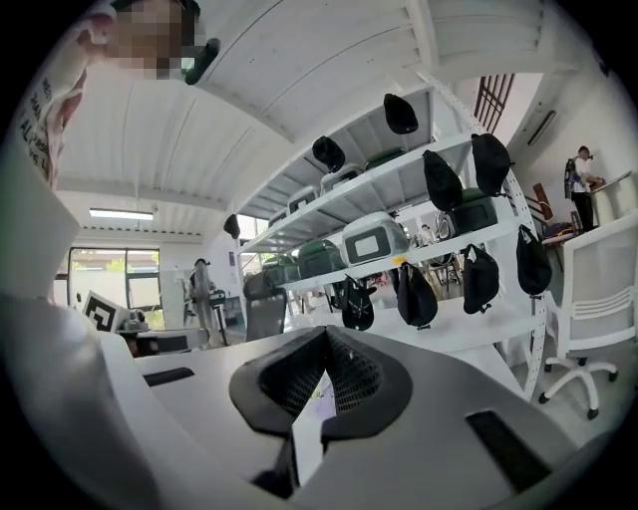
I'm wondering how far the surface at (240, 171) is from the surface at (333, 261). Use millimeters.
Around 2291 millimeters.
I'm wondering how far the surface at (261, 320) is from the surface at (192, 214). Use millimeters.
Around 3428 millimeters.
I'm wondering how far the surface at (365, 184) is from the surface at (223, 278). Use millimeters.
Around 4571 millimeters.
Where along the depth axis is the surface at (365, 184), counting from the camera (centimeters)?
Around 68.9 centimeters.
